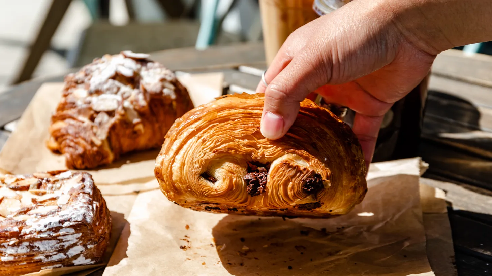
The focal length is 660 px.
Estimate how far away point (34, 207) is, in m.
0.382
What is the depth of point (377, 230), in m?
0.414
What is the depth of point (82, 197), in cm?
38.7
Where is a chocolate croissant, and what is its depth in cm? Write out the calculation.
Location: (259, 162)
Edge pixels: (159, 155), (364, 170)
Size in pixels = √((364 - 159)² + (170 - 155)²) = 206 px
True size ≈ 11.5 cm
Depth = focal length × true size / size in pixels = 660 × 11.5 / 206 = 36.8 cm
